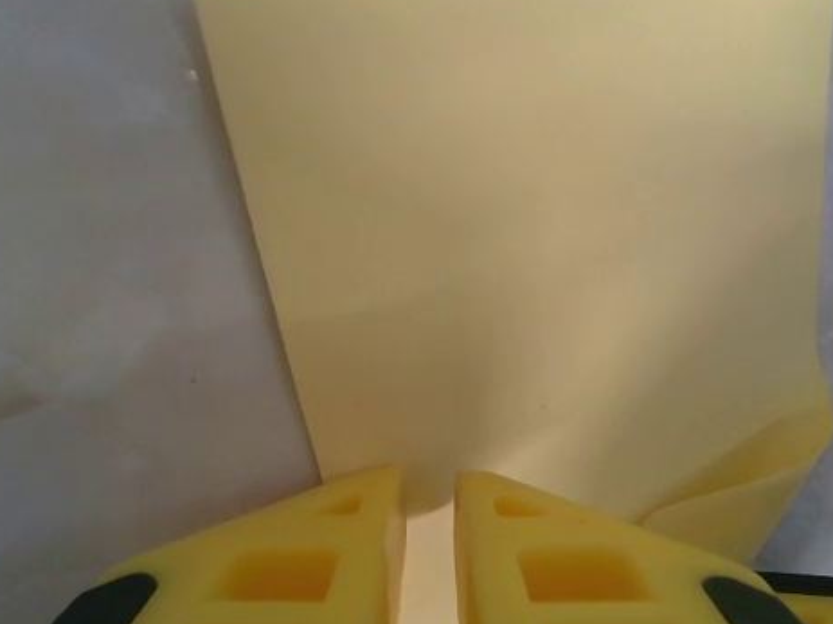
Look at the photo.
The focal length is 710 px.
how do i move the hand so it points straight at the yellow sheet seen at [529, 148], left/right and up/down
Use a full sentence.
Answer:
Aligning the claw with the yellow sheet seen at [529, 148] in the gripper's own frame takes 1.2 cm to the right and 4.4 cm up.
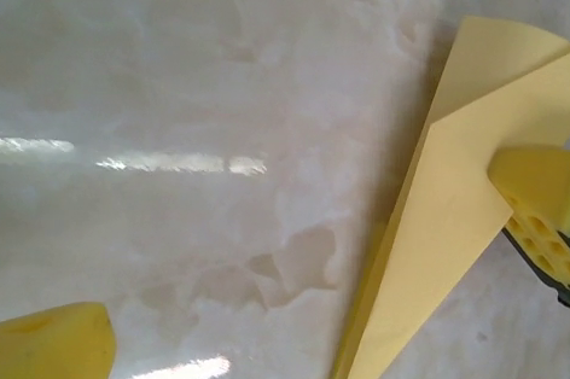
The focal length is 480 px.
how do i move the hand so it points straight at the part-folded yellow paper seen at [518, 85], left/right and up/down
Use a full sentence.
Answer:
Aligning the claw with the part-folded yellow paper seen at [518, 85] in the gripper's own frame takes 6.8 cm to the right and 1.4 cm up.
